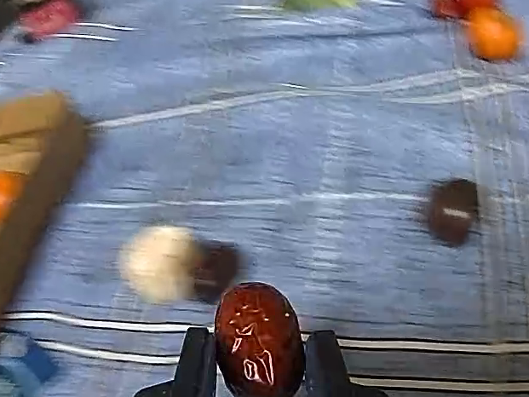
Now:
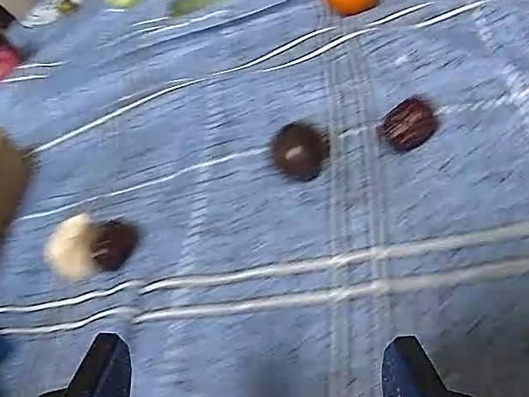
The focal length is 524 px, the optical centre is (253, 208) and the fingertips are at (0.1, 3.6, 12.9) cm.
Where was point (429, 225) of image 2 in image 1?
out of view
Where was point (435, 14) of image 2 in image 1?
out of view
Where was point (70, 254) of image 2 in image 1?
[157, 273]
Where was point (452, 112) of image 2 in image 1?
out of view
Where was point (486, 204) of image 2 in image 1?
out of view
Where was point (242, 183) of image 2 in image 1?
[376, 231]
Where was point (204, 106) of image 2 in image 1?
[322, 124]
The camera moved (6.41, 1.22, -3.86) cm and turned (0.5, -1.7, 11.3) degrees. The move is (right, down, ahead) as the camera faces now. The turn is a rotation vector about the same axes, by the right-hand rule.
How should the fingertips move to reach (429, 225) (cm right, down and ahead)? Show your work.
Match in image 1: out of view, so can't triangulate
Estimated depth ≈ 18.9 cm
Right of the camera ≈ 6.6 cm
Down from the camera ≈ 0.6 cm
From the fingertips = (right, down, depth) - fingertips = (6.6, 0.6, 18.9) - (0.1, 3.6, 12.9) = (6.5, -3.0, 6.0) cm
Is that point where the fingertips would close? no
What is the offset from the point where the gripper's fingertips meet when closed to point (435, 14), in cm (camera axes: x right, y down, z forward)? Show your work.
Match in image 1: out of view, so can't triangulate
Estimated depth ≈ 26.5 cm
Right of the camera ≈ 10.1 cm
Down from the camera ≈ -10.8 cm
From the fingertips = (right, down, depth) - fingertips = (10.1, -10.8, 26.5) - (0.1, 3.6, 12.9) = (10.0, -14.4, 13.6) cm
Is that point where the fingertips would close? no
